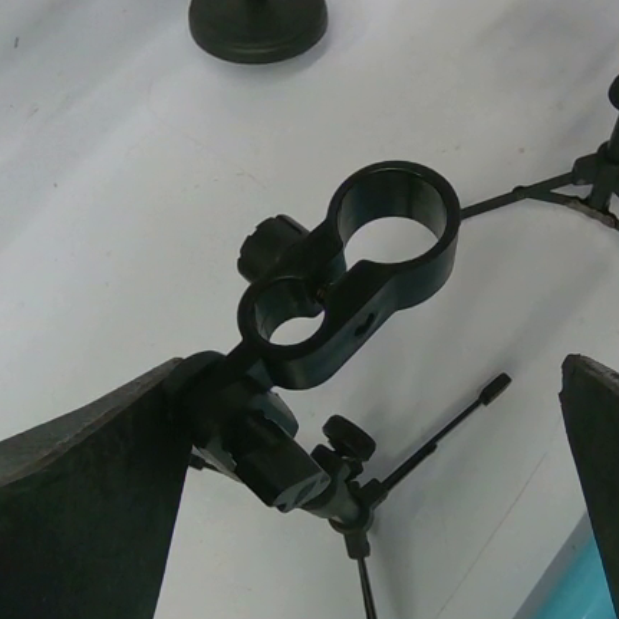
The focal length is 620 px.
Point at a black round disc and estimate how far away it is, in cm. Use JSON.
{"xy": [263, 30], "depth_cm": 51.4}
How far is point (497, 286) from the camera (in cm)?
42.0
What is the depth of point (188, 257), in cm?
45.2
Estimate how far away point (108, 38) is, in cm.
55.4
